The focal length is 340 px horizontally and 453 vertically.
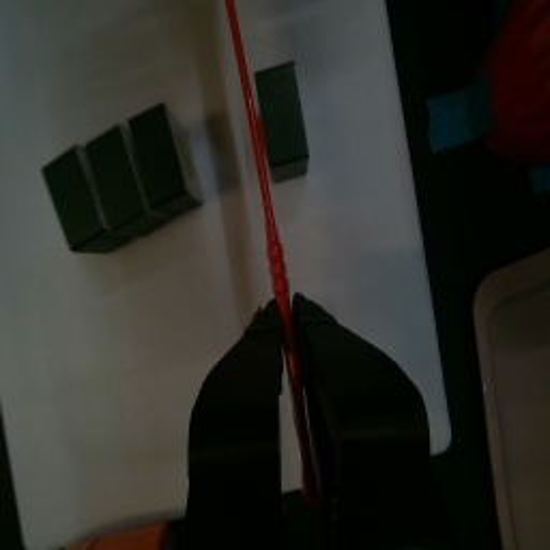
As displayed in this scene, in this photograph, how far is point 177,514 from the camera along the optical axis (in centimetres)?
21.1

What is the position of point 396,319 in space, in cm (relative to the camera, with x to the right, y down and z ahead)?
(7.1, 2.0, 20.1)

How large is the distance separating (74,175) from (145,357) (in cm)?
8.9

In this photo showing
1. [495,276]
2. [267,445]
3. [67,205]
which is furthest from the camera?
[495,276]

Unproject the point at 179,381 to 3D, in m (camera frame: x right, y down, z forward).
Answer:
(-0.061, 0.050, 0.210)

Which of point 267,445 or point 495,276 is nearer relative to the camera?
point 267,445

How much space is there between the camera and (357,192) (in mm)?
202

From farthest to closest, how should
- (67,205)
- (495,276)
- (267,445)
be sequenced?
(495,276) > (67,205) > (267,445)

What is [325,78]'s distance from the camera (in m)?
0.202

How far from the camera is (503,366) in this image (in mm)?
201

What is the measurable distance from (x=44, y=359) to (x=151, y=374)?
0.238ft

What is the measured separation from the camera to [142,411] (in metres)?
0.211

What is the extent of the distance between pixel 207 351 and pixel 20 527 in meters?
0.155

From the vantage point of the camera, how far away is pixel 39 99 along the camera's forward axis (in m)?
0.213

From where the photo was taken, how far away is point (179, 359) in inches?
8.25

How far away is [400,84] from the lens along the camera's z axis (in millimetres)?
200

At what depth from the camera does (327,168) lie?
202mm

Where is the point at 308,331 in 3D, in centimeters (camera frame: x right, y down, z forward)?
(1.0, 1.3, 10.4)

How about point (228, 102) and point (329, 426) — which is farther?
point (228, 102)

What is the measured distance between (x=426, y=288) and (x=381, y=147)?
69 mm

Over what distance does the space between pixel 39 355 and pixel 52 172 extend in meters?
0.096

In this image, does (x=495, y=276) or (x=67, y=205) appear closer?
(x=67, y=205)

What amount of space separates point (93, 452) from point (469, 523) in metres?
0.236
